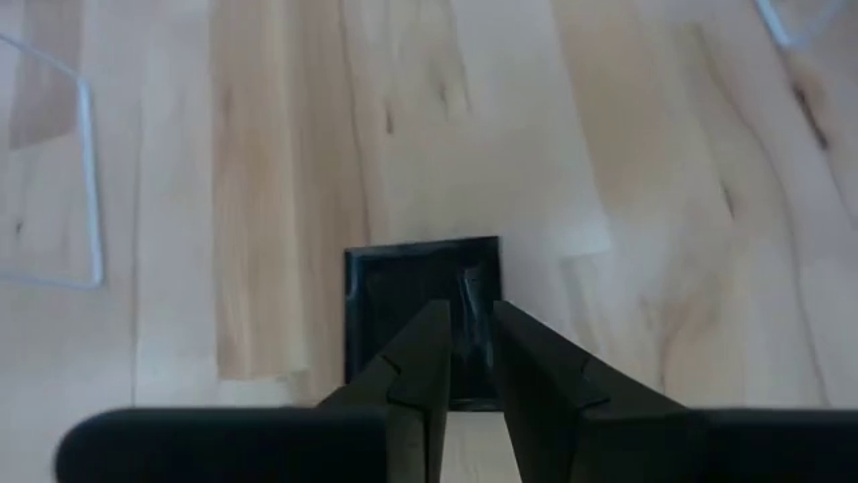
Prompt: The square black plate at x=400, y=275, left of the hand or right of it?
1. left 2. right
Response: 1.

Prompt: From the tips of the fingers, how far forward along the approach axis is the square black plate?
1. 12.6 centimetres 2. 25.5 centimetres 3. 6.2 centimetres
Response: 3.

